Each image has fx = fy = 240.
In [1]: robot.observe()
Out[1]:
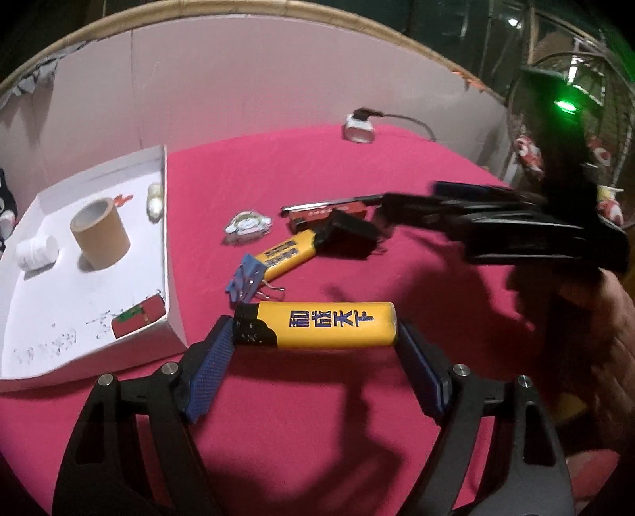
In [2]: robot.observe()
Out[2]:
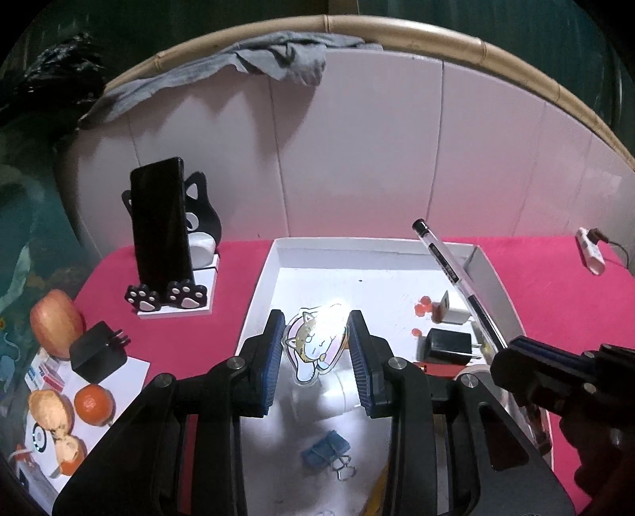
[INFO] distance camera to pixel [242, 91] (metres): 0.21
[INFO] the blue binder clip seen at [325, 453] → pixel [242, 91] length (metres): 0.33
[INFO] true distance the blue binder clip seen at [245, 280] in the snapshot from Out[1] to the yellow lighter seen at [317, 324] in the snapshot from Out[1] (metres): 0.07
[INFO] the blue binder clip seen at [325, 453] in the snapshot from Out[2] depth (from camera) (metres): 0.13
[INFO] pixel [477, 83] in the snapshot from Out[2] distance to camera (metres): 0.19
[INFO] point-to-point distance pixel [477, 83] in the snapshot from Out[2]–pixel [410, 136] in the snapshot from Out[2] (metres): 0.12
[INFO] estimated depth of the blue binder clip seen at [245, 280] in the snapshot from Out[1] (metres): 0.16
